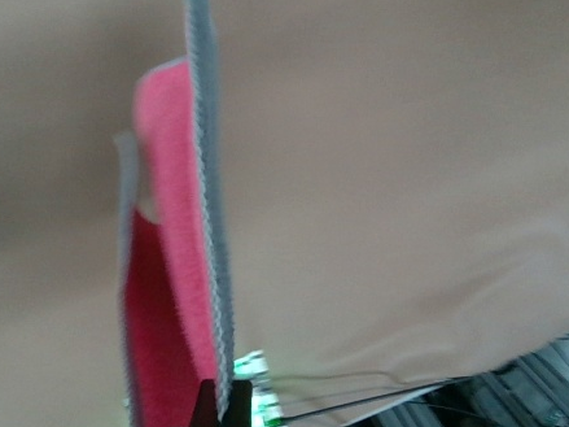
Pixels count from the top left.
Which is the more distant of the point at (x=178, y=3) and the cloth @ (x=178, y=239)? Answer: point at (x=178, y=3)
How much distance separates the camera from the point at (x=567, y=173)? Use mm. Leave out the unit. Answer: 727
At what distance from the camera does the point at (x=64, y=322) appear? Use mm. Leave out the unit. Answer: 576
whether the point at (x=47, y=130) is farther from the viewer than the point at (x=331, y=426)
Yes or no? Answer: no
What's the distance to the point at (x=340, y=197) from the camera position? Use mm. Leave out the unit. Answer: 618
